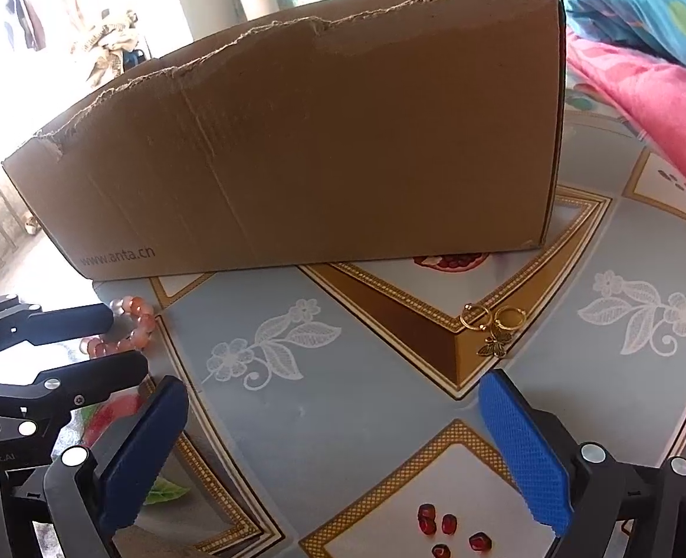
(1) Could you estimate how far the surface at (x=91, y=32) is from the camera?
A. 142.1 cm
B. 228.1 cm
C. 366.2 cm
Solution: A. 142.1 cm
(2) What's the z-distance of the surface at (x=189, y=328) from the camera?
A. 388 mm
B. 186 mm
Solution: B. 186 mm
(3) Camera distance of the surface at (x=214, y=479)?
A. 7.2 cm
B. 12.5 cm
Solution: B. 12.5 cm
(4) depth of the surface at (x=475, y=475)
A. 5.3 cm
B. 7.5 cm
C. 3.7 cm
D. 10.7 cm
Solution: D. 10.7 cm
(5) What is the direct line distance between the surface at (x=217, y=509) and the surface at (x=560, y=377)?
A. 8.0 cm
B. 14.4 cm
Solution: B. 14.4 cm
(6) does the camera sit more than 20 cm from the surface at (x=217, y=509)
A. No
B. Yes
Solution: A. No
